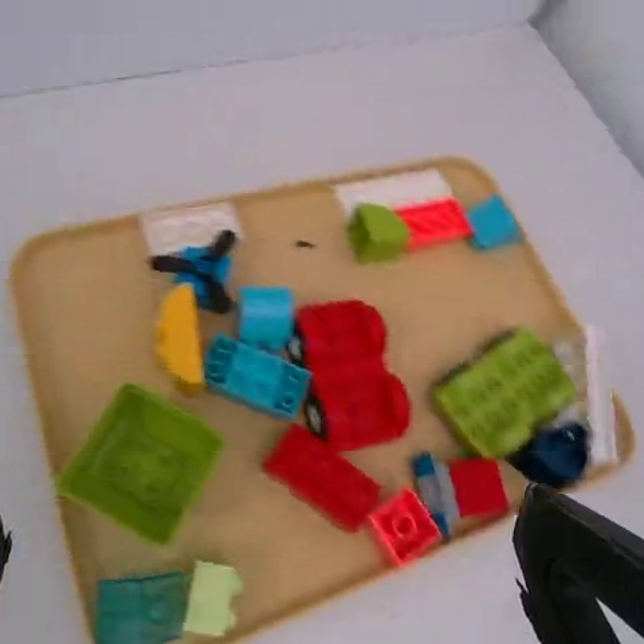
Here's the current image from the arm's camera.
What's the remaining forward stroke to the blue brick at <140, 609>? 10.7 cm
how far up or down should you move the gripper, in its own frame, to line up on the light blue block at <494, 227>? Down by 3.5 cm
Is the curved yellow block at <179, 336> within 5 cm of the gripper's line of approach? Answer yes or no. No
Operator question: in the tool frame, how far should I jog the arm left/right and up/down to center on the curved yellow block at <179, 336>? Left by 4.6 cm, down by 6.7 cm
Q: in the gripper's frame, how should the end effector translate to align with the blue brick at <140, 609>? Left by 6.1 cm, down by 17.7 cm
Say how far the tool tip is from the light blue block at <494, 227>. 37.1 cm
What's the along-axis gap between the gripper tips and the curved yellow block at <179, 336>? 20.3 cm
